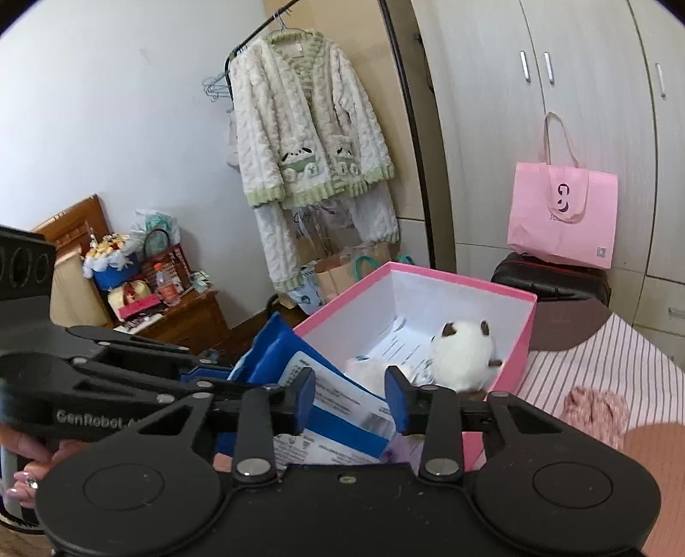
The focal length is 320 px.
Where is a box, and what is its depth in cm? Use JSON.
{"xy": [400, 306], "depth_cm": 45.2}
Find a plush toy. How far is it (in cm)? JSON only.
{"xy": [465, 366], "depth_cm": 31.4}
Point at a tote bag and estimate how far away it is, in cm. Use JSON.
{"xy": [562, 217], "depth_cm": 68.7}
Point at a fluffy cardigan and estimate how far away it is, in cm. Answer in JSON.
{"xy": [310, 138], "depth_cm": 95.3}
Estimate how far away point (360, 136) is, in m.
1.049
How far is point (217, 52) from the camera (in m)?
1.123
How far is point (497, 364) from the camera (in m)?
0.318
